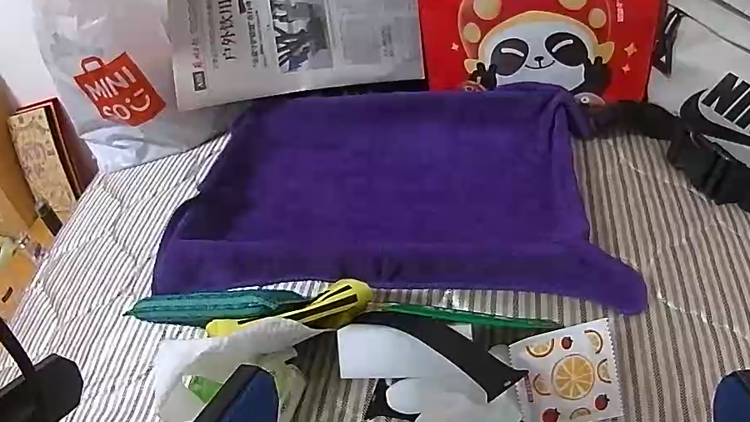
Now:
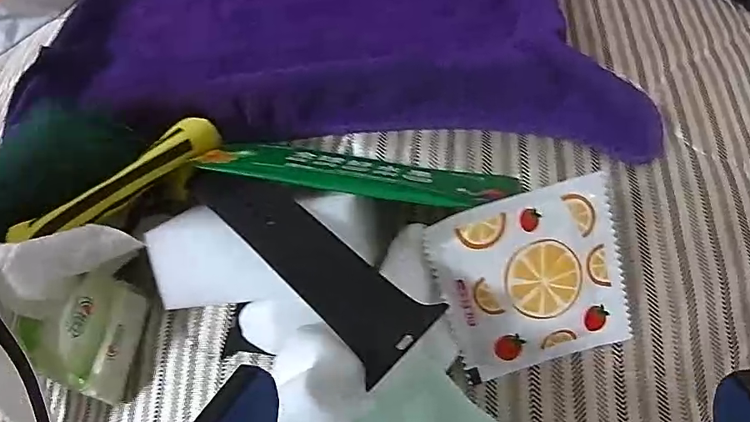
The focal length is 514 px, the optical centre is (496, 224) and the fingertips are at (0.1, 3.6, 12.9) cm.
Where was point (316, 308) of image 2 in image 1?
[460, 375]
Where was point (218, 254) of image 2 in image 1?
[390, 345]
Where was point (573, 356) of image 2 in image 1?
out of view
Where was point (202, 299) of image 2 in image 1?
[371, 375]
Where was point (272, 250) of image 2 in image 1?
[432, 341]
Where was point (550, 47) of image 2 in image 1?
[578, 245]
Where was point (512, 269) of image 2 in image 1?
[555, 370]
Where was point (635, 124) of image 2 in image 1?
[631, 291]
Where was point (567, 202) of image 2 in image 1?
[588, 334]
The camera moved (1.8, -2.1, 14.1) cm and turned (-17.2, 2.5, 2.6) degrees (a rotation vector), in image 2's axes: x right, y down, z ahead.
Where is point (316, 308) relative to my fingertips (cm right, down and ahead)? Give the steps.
In image 1: (460, 375)
Lens distortion: small
Corrected for the turn = (460, 375) rotated by (17.2, -2.5, -2.6) degrees = (442, 219)
Shift in x = 442 - 316 = 126 px
Pixels from centre = 442 - 496 = -54 px
Depth = (focal length * move right - pixels from centre * move ahead) / shift = (514 * 1.8 - (-54) * 14.1) / 126 = (925.2 - (-761.4)) / 126 = 1686.6 / 126 = 13.4 cm
Right of the camera ~ -5.0 cm
Down from the camera ~ 2.3 cm
From the fingertips = (right, down, depth) - fingertips = (-5.0, 2.3, 13.4) - (0.1, 3.6, 12.9) = (-5.1, -1.3, 0.5) cm
Would closing now pinch that exact spot? no
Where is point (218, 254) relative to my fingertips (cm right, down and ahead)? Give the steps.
In image 1: (390, 345)
Lens distortion: too large to triangulate
Depth by eye ~ 15.3 cm
Right of the camera ~ -9.3 cm
Down from the camera ~ 1.0 cm
From the fingertips = (right, down, depth) - fingertips = (-9.3, 1.0, 15.3) - (0.1, 3.6, 12.9) = (-9.4, -2.6, 2.4) cm
Would closing now pinch that exact spot? no
